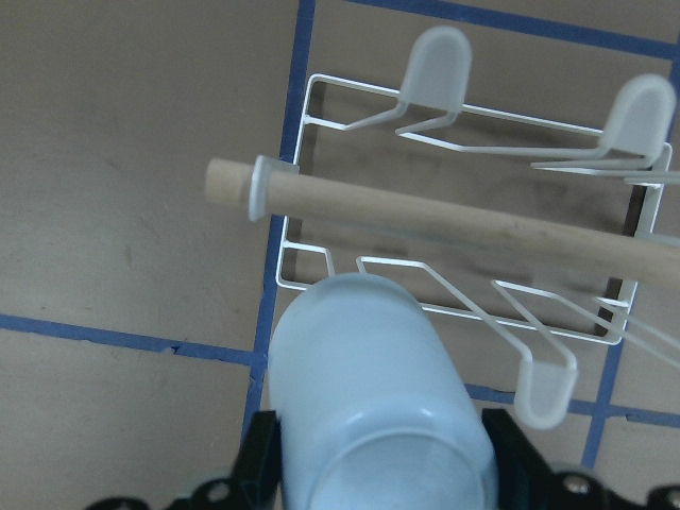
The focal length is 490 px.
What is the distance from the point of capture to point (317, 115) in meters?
0.31

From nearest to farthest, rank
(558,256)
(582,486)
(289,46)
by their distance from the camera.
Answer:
(582,486)
(558,256)
(289,46)

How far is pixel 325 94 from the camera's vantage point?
1.005ft

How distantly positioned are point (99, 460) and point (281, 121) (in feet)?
0.86

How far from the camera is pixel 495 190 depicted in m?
0.32

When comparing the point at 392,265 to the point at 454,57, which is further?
the point at 392,265

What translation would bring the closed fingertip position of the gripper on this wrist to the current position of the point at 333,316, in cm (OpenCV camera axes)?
(-1.5, -3.8, 0.1)

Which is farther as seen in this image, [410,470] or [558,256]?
[558,256]

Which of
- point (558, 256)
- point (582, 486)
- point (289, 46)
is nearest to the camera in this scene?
point (582, 486)

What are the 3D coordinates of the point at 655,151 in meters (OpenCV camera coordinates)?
(0.103, -0.034, 0.161)

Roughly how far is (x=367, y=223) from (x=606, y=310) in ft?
0.83

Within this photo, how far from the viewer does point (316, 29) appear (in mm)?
302

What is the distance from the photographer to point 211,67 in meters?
0.30

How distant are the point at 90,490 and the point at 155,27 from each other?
314 mm

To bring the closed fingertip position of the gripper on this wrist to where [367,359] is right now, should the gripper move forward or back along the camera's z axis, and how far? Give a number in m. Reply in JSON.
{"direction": "back", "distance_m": 0.024}

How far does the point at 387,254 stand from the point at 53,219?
21.6 cm

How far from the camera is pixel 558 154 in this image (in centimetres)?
31.4

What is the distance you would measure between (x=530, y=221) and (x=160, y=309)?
25.5 centimetres

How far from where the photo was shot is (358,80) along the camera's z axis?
30.6 centimetres

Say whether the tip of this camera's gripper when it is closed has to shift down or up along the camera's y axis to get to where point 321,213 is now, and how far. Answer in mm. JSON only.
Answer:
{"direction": "up", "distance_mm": 70}

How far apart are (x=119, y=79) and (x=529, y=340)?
313 mm

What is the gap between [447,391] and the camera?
129 millimetres

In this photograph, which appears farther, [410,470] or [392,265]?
[392,265]

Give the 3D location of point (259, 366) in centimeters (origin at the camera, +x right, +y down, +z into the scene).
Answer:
(-5.6, 7.5, 33.4)

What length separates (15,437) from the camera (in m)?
0.34

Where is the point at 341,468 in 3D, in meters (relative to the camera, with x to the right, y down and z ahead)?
(0.000, 0.051, 0.119)

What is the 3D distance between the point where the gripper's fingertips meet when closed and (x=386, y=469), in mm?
41
